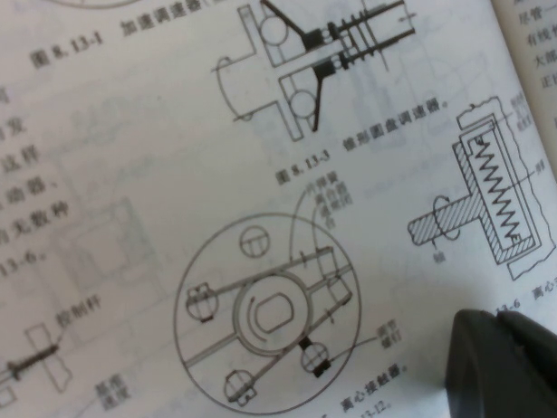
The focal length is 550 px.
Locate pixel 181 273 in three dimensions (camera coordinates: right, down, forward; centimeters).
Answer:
(-1.9, 1.3, 10.6)

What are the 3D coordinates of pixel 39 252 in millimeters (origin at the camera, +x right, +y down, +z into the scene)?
(-43, 8, 98)

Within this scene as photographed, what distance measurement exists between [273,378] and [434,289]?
4.2 centimetres

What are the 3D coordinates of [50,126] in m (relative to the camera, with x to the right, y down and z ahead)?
(-0.041, -0.015, 0.099)

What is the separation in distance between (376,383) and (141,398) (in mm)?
50

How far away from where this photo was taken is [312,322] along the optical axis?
11.5 cm

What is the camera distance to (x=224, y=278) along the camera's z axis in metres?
0.109

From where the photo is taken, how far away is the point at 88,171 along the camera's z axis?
0.101 meters

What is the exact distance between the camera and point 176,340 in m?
0.105

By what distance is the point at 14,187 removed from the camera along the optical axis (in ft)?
0.319

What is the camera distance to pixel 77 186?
100 mm

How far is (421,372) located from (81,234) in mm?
79

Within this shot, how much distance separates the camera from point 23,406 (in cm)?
9.6

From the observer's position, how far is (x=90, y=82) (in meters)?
0.102

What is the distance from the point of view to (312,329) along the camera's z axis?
11.5cm

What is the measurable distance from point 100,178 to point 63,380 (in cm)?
3.7

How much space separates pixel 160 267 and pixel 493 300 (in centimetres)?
7.8
